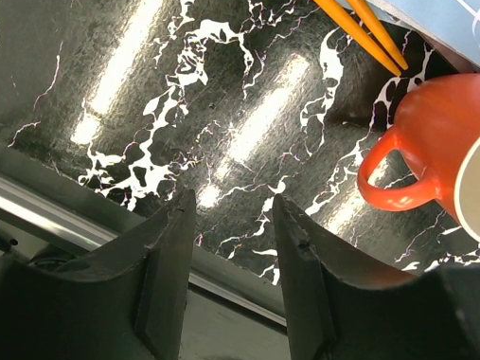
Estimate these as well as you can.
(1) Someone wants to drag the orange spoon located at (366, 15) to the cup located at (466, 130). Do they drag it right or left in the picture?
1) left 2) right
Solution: 2
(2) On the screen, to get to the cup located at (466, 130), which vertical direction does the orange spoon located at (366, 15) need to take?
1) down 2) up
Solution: 1
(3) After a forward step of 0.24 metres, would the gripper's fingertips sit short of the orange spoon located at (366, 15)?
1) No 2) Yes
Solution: 1
